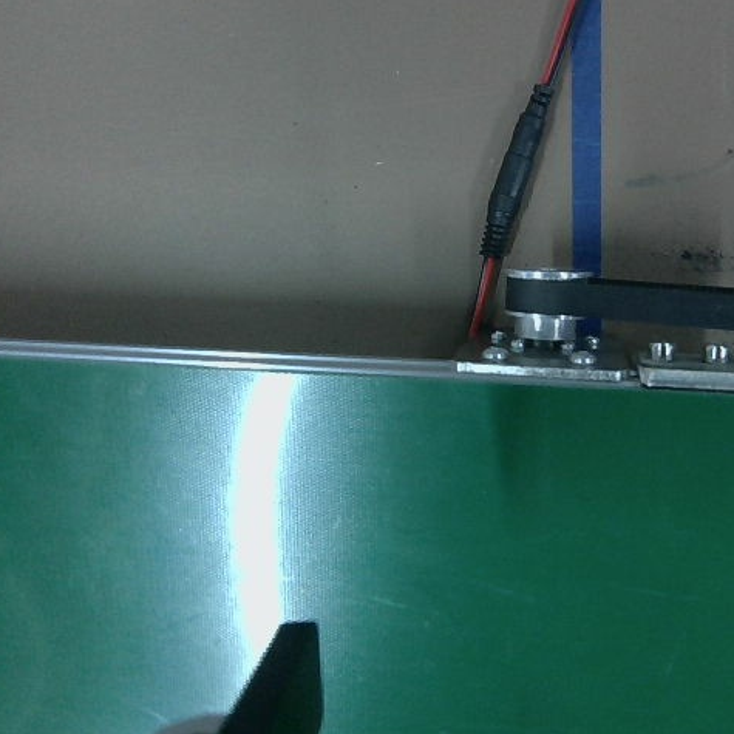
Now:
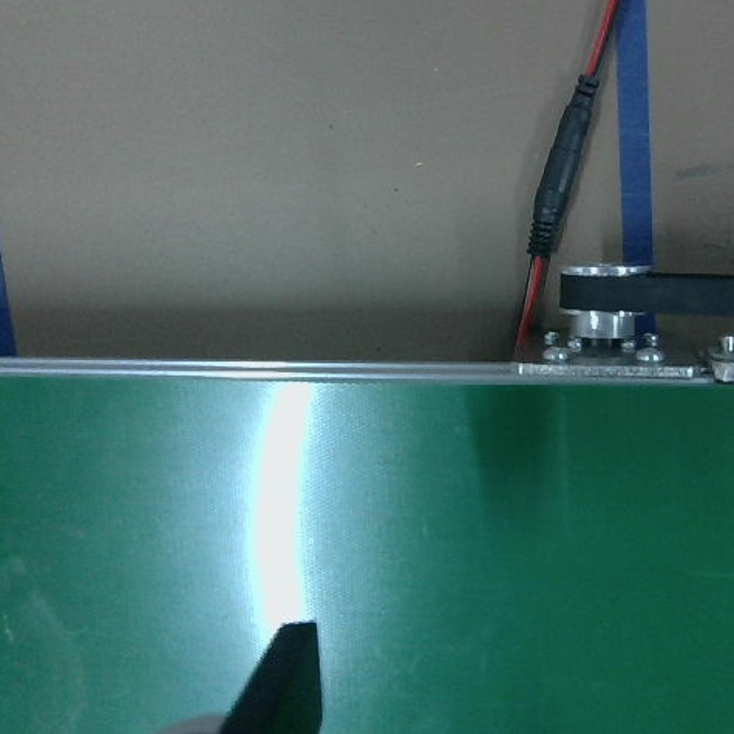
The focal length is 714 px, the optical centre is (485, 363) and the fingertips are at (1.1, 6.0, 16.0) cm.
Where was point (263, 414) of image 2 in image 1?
[241, 405]
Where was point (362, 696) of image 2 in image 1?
[348, 695]
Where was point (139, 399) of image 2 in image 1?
[124, 386]
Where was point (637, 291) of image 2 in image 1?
[577, 296]
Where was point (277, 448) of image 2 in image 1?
[253, 440]
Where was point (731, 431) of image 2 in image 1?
[655, 434]
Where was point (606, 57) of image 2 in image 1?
[561, 68]
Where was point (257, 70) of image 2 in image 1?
[224, 65]
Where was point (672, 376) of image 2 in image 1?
[601, 379]
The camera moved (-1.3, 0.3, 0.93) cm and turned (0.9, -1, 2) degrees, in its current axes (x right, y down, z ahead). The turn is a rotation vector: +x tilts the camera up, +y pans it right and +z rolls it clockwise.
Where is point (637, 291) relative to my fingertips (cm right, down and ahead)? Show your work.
Same point in image 1: (577, 296)
Lens distortion: small
Without the rotation = (577, 296) rotated by (-0.9, 1, -2) degrees = (587, 304)
Shift in x = 587 − 637 = -50 px
Pixels from centre = 587 − 485 = 102 px
Depth = (focal length × move right − pixels from centre × move ahead) / shift = (714 × (-1.3) − 102 × 0.93) / (-50) = (-928.2 − 94.86) / (-50) = -1023.06 / (-50) = 20.5 cm
Right of the camera = (x − centre x) × depth / focal length = (637 − 485) × 20.5 / 714 = 4.4 cm
Down from the camera = (y − centre y) × depth / focal length = (291 − 363) × 20.5 / 714 = -2.1 cm
From the fingertips = (right, down, depth) − fingertips = (4.4, -2.1, 20.5) − (1.1, 6.0, 16.0) = (3.3, -8.1, 4.5) cm
Between the fingers? no
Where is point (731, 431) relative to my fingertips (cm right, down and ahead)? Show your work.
Same point in image 1: (655, 434)
Lens distortion: small
Without the rotation = (655, 434) rotated by (-0.9, 1, -2) degrees = (671, 439)
Shift in x = 671 − 731 = -60 px
Pixels from centre = 671 − 485 = 186 px
Depth = (focal length × move right − pixels from centre × move ahead) / shift = (714 × (-1.3) − 186 × 0.93) / (-60) = (-928.2 − 172.98) / (-60) = -1101.18 / (-60) = 18.4 cm
Right of the camera = (x − centre x) × depth / focal length = (731 − 485) × 18.4 / 714 = 6.3 cm
Down from the camera = (y − centre y) × depth / focal length = (431 − 363) × 18.4 / 714 = 1.8 cm
From the fingertips = (right, down, depth) − fingertips = (6.3, 1.8, 18.4) − (1.1, 6.0, 16.0) = (5.2, -4.2, 2.4) cm
Between the fingers? no
